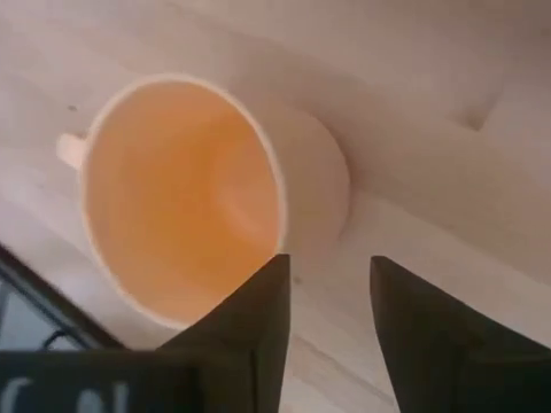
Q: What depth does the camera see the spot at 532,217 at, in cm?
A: Depth: 15.7 cm.
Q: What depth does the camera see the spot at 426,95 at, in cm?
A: I'd estimate 17.0 cm.
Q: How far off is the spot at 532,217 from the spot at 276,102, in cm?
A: Around 13.2 cm, point to point.
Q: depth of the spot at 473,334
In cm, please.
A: Depth: 5.8 cm.
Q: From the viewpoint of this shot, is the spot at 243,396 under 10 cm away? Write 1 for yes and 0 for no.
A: 1
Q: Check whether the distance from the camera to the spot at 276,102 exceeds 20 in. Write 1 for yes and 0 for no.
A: 0
